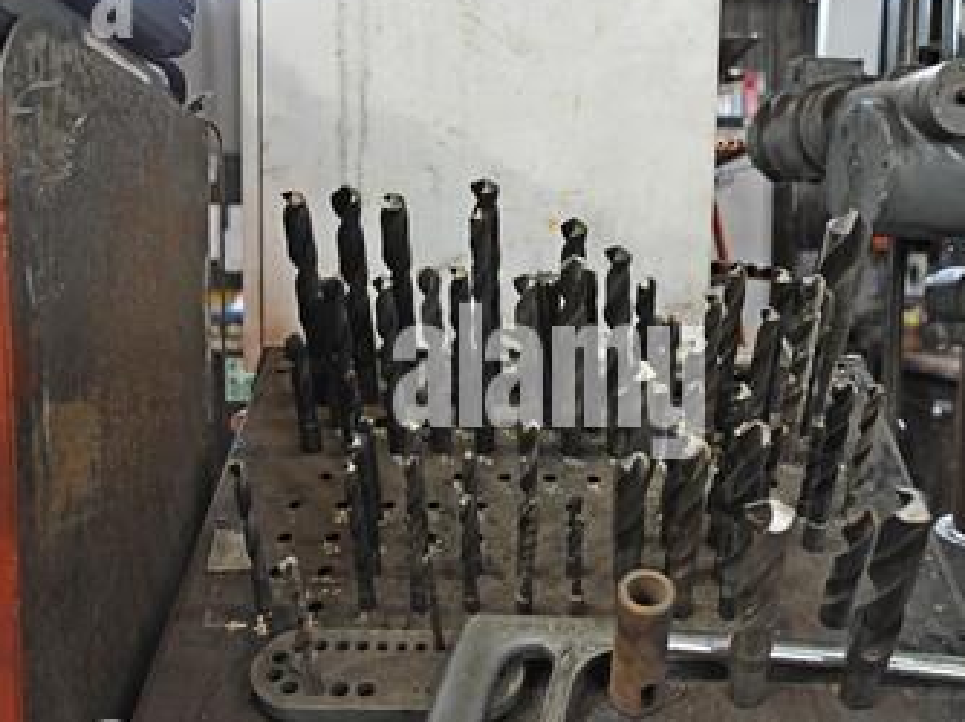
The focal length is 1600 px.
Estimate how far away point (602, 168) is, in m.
1.49
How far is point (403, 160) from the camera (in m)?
1.48
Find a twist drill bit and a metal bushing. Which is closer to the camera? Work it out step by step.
Twist drill bit: pixel (356, 290), depth ≈ 121.8 cm
Metal bushing: pixel (639, 642), depth ≈ 91.5 cm
Depths: 91.5 < 121.8
Closer: metal bushing
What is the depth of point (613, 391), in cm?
120.4
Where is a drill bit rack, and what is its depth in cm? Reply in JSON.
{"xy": [547, 538], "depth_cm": 111.1}
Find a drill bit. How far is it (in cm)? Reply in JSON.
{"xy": [885, 599], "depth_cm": 96.0}
